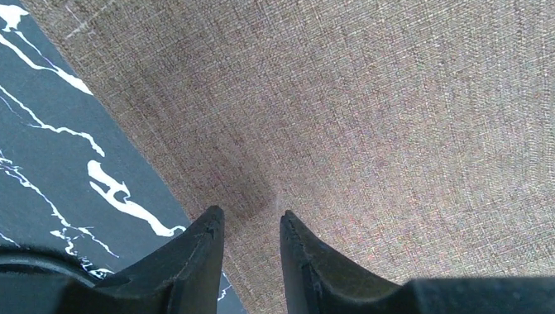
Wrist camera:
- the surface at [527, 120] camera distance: 6.0 inches
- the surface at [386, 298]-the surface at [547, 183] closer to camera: the surface at [386, 298]
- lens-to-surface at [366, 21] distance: 5.0 inches
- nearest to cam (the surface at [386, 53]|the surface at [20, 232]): the surface at [386, 53]
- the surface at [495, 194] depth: 6.8 inches
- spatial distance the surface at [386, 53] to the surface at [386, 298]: 4.4 inches
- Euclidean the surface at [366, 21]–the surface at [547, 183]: 4.7 inches
